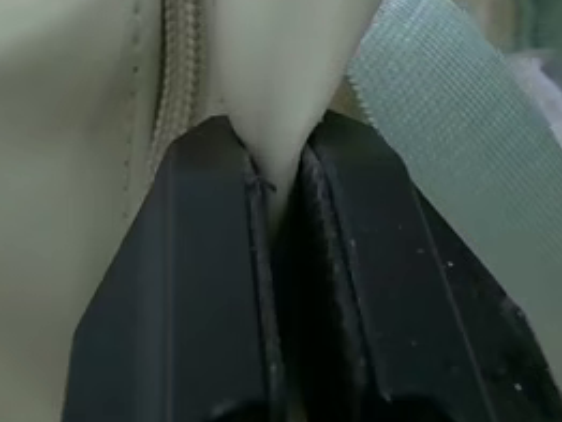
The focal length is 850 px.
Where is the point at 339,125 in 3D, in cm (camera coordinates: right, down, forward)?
(0.6, -0.9, 8.6)

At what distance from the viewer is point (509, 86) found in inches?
4.31

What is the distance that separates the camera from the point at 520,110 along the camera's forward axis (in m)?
0.112

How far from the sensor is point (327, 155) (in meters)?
0.080

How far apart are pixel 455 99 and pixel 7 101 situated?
0.183ft

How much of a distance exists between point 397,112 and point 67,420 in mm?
60

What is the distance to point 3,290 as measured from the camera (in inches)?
4.56

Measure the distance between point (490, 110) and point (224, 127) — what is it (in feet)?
0.126

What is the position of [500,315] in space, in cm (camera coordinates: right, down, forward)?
(1.6, 0.8, 6.8)

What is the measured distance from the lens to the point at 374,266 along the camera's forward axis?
0.069 metres

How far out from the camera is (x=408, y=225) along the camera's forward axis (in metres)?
0.072

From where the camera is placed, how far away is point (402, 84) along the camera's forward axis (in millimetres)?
105

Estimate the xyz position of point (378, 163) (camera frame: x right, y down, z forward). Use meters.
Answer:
(0.009, -0.004, 0.078)

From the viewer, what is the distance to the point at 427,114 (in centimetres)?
10.8

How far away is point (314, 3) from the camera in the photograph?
8.8 cm
